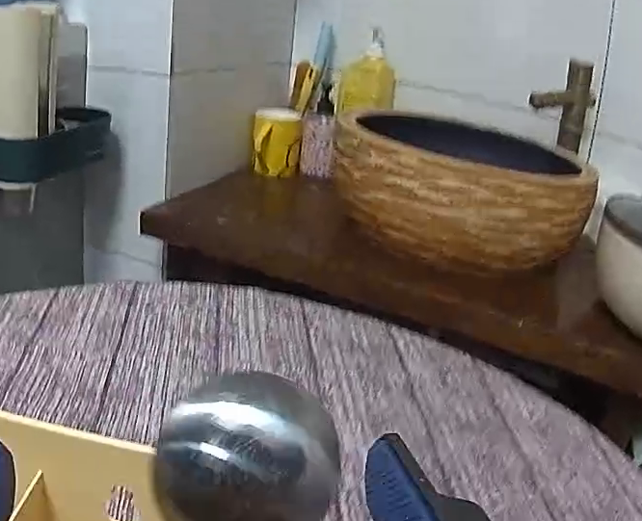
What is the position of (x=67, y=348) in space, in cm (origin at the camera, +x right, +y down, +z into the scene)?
(-20.9, 7.3, 45.9)

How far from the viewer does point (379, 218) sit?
2.417 feet

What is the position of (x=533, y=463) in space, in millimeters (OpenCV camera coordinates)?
(172, 152, 425)

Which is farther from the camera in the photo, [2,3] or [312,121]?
[312,121]

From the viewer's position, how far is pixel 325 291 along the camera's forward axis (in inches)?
28.25

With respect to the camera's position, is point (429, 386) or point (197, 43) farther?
point (197, 43)

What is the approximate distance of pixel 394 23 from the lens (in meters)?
1.03

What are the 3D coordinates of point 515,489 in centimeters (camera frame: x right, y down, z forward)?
(14.9, 16.2, 39.7)

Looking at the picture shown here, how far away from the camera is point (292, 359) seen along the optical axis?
1.652 ft

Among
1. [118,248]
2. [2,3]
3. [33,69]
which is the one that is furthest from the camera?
[118,248]

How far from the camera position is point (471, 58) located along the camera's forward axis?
1.00 meters

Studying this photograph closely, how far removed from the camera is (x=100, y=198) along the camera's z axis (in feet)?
2.94

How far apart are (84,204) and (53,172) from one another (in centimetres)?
21.7

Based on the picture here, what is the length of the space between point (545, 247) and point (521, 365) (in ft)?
0.48

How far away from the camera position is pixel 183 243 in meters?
0.78

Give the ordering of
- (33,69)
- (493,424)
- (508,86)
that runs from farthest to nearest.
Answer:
(508,86) → (33,69) → (493,424)

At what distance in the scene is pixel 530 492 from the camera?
15.58 inches

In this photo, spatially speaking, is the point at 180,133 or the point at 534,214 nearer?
the point at 534,214

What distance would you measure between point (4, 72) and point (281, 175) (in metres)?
0.52

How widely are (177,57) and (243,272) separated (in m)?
0.32

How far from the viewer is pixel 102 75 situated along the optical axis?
0.82 m

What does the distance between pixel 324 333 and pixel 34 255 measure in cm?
52.2

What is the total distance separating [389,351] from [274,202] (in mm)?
400
